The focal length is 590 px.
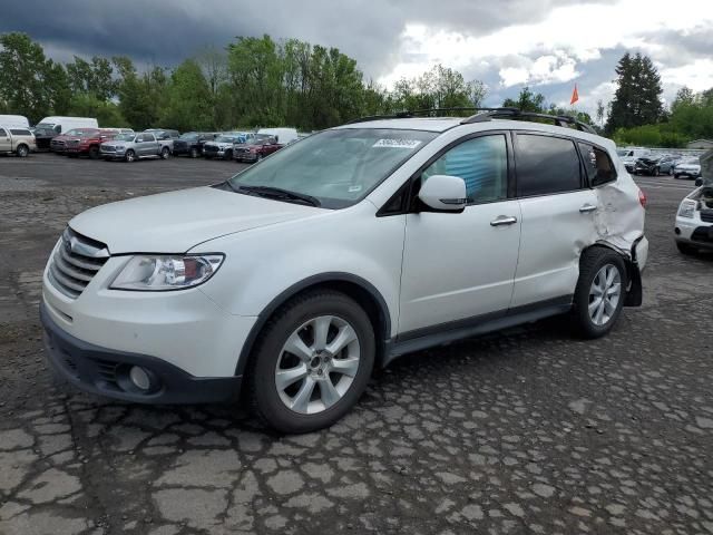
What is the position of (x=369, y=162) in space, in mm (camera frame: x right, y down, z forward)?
(79, -645, 3639)

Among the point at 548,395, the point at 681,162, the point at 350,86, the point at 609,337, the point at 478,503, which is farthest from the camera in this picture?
the point at 350,86

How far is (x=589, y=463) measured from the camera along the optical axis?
294 cm

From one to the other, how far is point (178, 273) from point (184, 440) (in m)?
0.89

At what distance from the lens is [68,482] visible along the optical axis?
2.58 meters

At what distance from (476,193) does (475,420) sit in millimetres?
1415

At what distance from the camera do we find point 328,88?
60.0m

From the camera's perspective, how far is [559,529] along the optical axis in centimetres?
242

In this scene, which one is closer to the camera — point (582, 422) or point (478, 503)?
point (478, 503)

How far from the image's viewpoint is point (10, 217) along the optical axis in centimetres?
996

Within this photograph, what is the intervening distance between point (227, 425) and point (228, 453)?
281mm

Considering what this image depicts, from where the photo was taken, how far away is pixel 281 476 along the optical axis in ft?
8.87

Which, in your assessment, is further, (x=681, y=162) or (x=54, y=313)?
(x=681, y=162)

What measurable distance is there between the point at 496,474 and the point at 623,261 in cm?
275

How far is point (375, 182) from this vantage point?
3377mm

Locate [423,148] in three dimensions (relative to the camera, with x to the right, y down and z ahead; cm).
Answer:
(40, -71, 355)

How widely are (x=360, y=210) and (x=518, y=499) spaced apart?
1609mm

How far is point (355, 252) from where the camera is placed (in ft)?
10.2

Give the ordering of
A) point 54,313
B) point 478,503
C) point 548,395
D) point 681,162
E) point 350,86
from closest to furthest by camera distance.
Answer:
1. point 478,503
2. point 54,313
3. point 548,395
4. point 681,162
5. point 350,86

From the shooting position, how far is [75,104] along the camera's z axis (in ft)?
256

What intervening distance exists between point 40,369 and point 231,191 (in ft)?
5.46

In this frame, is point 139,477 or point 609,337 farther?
point 609,337

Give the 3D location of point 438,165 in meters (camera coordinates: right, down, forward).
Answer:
(0.50, -0.62, 3.60)
